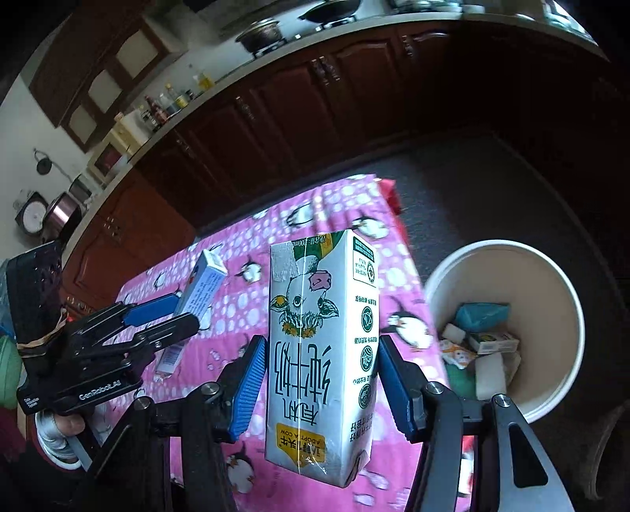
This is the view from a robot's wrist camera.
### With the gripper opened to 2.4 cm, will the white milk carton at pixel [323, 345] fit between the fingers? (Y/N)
N

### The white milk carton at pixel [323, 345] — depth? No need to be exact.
~9 cm

